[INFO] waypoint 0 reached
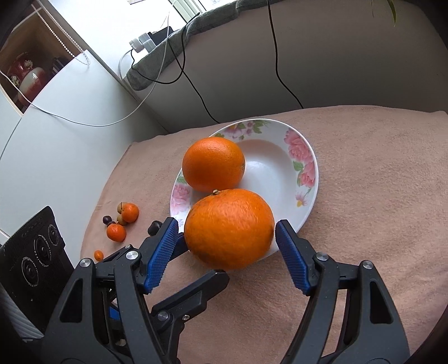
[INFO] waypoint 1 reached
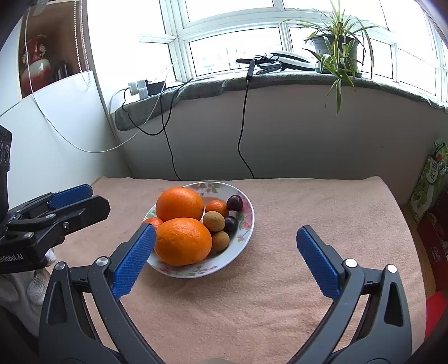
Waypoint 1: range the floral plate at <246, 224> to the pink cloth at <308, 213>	106 millimeters
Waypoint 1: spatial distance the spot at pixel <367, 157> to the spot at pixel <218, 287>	502 millimeters
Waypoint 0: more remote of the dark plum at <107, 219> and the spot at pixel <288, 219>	The dark plum at <107, 219>
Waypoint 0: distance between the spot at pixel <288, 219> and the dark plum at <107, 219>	395 millimeters
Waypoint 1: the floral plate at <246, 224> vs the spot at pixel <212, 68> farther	The spot at pixel <212, 68>
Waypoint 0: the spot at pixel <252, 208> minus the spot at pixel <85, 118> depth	-262 millimeters
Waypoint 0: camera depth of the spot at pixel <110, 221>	314 millimeters
